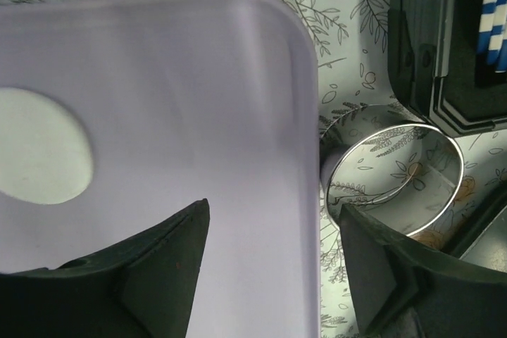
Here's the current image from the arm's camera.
lateral offset of the dough from the gripper fingers? left by 12.8 cm
How far away from the viewer does the dough sit? about 15.9 cm
